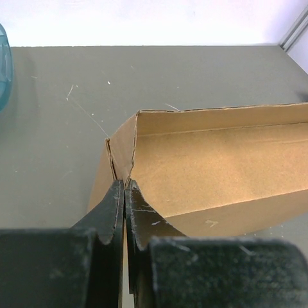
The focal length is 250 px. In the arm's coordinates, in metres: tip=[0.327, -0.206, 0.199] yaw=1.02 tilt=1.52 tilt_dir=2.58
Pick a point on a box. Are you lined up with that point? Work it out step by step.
Box: at (223, 159)
Spot straight below the gripper: (125, 186)
Error right in the image ≈ 0.072 m
Error up in the image ≈ 0.031 m
Image right, in the arm's axes = (cos(yaw), sin(yaw)) = (cos(1.02), sin(1.02)) = (0.523, 0.852)
Image up, in the arm's axes = (-sin(yaw), cos(yaw)) = (-0.852, 0.523)
Move = error right × image right + error up × image up = 0.072 × (0.523, 0.852) + 0.031 × (-0.852, 0.523) = (0.011, 0.078) m
Target = tip + move = (0.327, -0.206) + (0.011, 0.078) = (0.338, -0.128) m
Length of the move = √(0.011² + 0.078²) = 0.079 m
Lined up (within 0.02 m)? 0.079 ≥ 0.02, so no
